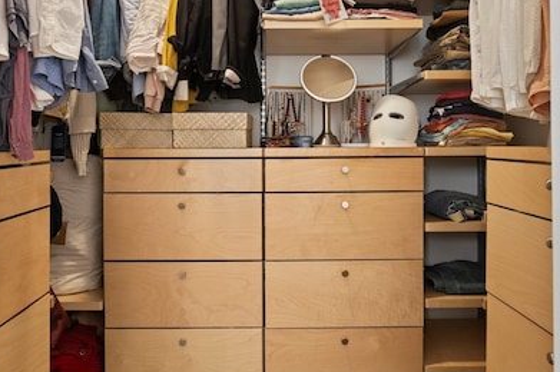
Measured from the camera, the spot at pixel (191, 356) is 2.16 meters away.
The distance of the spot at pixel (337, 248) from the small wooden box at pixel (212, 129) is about 0.65 meters.
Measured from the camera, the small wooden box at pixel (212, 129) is 2.27 meters away.
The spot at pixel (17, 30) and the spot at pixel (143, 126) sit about 0.79 meters from each other.
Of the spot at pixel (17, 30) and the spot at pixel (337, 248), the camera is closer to the spot at pixel (17, 30).
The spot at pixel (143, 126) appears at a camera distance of 2.27 meters.
